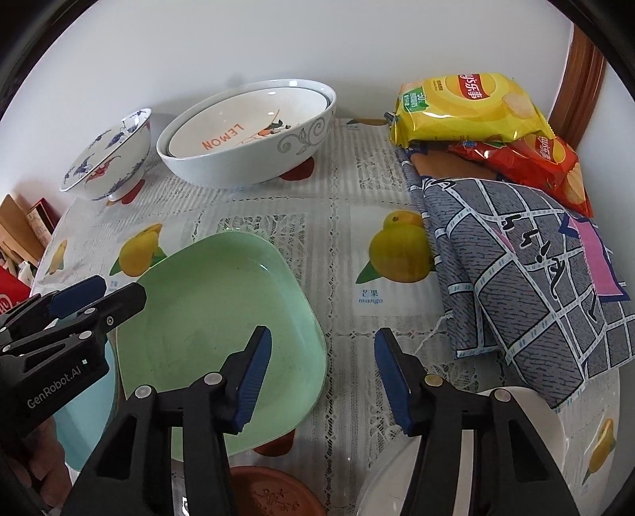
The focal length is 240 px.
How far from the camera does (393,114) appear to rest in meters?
0.27

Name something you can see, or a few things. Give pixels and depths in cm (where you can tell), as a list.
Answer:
- blue-and-white crane bowl (107,159)
- brown saucer (274,496)
- folded grey cloth (528,270)
- green square plate (222,314): 16.5 cm
- light blue plate (85,417)
- white plate (548,437)

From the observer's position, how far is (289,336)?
155mm

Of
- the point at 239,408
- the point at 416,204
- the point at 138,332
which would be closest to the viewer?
the point at 239,408

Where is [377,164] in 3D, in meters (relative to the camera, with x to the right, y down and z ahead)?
(0.059, -0.115, 0.241)

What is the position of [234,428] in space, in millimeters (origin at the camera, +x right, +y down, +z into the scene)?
(-27, 49, 61)

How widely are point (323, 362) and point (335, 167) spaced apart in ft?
0.65

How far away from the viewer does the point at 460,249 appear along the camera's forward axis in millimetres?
135

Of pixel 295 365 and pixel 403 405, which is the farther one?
pixel 295 365

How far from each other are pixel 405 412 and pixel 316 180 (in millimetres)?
217

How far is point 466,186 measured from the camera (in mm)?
157

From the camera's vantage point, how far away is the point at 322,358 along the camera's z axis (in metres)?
0.12

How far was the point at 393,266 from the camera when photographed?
180 millimetres

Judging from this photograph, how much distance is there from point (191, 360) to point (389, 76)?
40.5cm

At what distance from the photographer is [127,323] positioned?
138 mm

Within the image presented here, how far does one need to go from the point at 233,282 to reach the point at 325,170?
5.83 inches

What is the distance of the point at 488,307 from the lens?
0.370 feet

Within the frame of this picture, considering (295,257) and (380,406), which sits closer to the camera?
(380,406)
